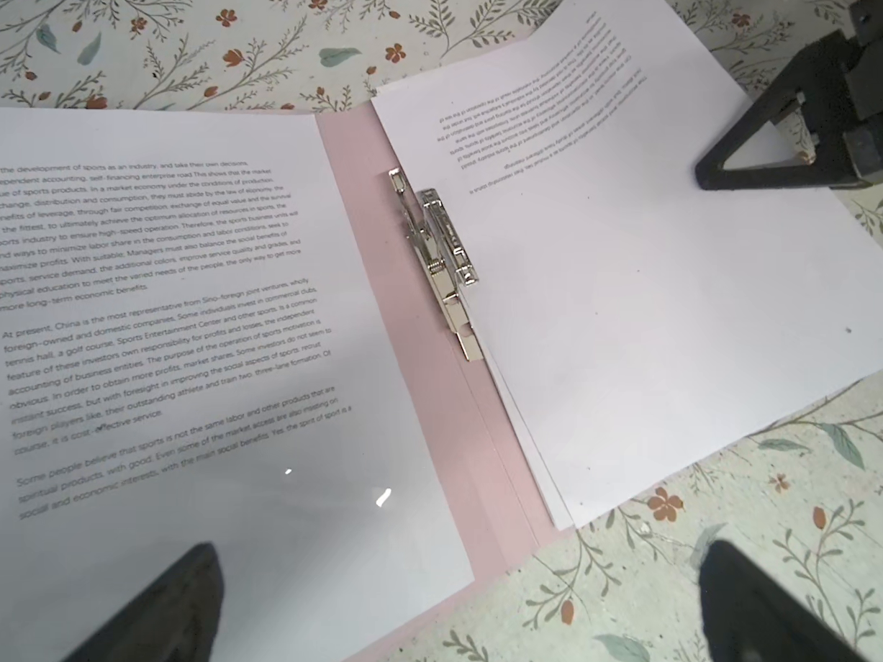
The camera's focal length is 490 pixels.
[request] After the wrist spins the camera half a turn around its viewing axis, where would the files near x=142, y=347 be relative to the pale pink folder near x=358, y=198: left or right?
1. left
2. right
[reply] 2
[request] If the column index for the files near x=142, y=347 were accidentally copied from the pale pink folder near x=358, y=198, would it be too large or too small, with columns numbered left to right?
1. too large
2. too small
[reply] 1
